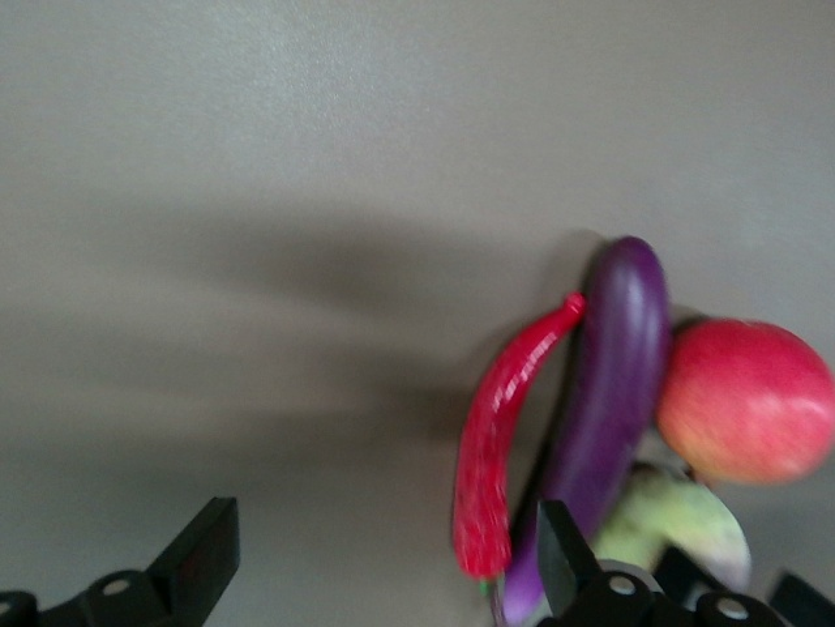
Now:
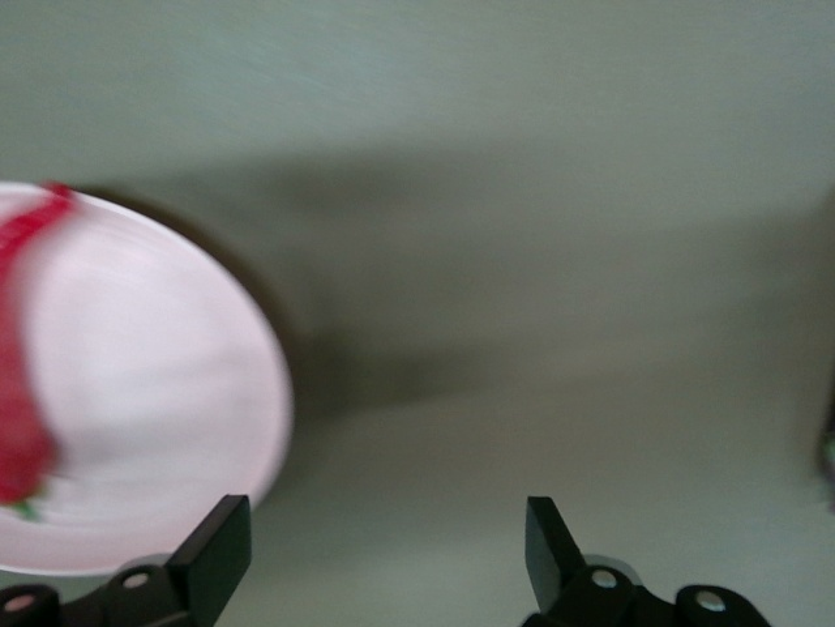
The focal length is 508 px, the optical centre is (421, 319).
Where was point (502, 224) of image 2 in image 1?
[105, 101]
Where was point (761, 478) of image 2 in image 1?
[425, 584]
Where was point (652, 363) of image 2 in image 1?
[297, 379]
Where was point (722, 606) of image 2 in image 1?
on the gripper
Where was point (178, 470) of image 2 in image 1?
out of view
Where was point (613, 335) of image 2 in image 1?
[246, 319]
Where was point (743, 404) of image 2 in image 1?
[413, 477]
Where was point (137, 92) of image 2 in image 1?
out of view
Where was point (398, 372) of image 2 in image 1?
out of view
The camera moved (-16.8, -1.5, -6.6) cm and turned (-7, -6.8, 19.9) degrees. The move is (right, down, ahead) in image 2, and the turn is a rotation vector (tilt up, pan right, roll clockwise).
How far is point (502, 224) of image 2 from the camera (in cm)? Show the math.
Match in image 1: (105, 101)
Lens distortion: small
With the camera's turn undone = (105, 101) rotated by (7, 6.8, -19.9) degrees = (108, 154)
Disparity in x = 108 - 502 = -394 px
Pixels from centre = 108 - 421 = -313 px
Depth = (focal length * move right - pixels from centre * move ahead) / disparity = (508 * (-16.8) - (-313) * (-6.6)) / (-394) = (-8534.4 - 2065.8) / (-394) = -10600.2 / (-394) = 26.9 cm
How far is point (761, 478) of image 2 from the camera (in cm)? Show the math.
Match in image 1: (425, 584)
Lens distortion: small
With the camera's turn undone = (425, 584) rotated by (7, 6.8, -19.9) degrees = (560, 488)
Disparity in x = 560 - 761 = -201 px
Pixels from centre = 560 - 421 = 139 px
Depth = (focal length * move right - pixels from centre * move ahead) / disparity = (508 * (-16.8) - 139 * (-6.6)) / (-201) = (-8534.4 - (-917.4)) / (-201) = -7617 / (-201) = 37.9 cm
